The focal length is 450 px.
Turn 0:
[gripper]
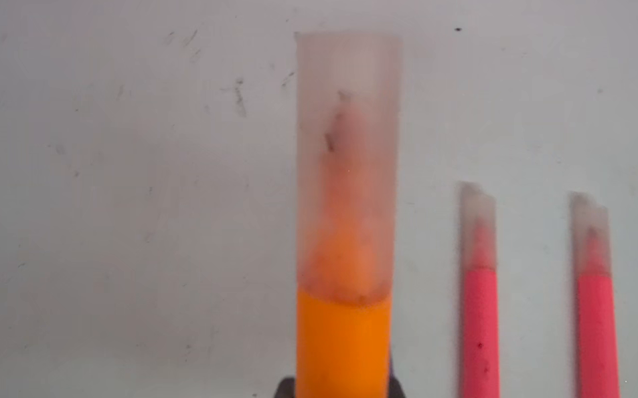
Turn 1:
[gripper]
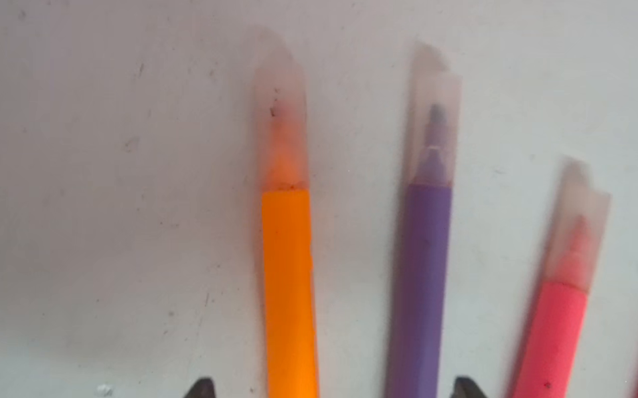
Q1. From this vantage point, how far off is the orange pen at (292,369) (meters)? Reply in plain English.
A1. 0.134 m, roughly.

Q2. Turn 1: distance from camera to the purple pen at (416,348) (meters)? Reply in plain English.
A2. Estimated at 0.144 m.

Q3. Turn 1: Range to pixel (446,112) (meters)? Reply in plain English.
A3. Roughly 0.156 m from the viewpoint.

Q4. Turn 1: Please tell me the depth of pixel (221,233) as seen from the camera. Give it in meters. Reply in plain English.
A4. 0.140 m.

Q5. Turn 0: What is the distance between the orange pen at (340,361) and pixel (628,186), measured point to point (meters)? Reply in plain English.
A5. Around 0.254 m, point to point.

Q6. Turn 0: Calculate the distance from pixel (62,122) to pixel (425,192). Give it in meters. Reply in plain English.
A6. Around 0.182 m, point to point.

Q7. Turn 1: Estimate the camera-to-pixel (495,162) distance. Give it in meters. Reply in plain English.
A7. About 0.164 m.

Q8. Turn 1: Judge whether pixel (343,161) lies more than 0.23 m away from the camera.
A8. nope

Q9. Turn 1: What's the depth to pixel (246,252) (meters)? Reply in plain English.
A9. Maybe 0.142 m.

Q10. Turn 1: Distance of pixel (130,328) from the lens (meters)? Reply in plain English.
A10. Roughly 0.135 m from the viewpoint.

